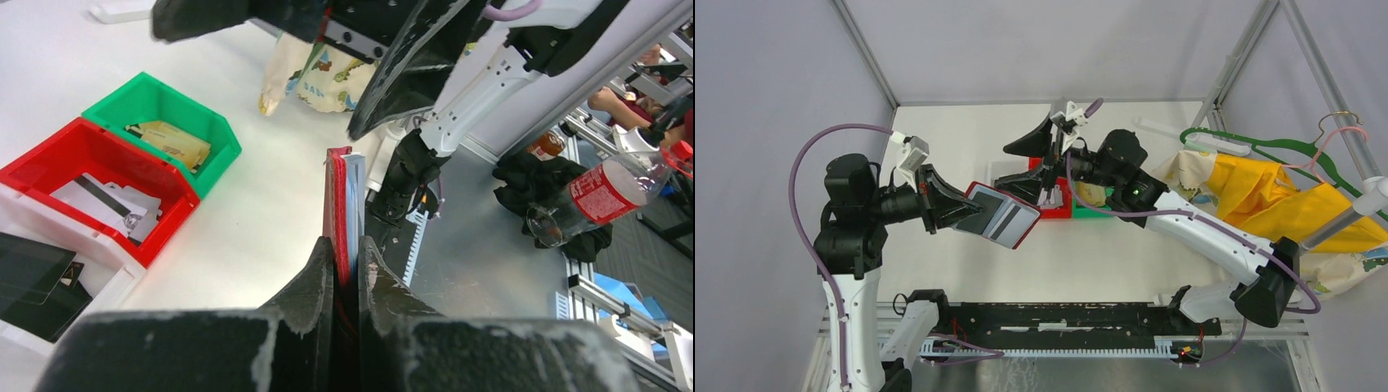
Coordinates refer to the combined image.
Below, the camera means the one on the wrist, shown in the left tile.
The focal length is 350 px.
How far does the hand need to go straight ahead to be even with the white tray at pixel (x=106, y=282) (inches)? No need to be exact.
5 inches forward.
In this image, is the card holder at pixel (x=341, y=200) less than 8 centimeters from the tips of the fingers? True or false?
True
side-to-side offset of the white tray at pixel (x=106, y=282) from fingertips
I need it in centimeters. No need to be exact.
Should be 30 centimeters to the left.
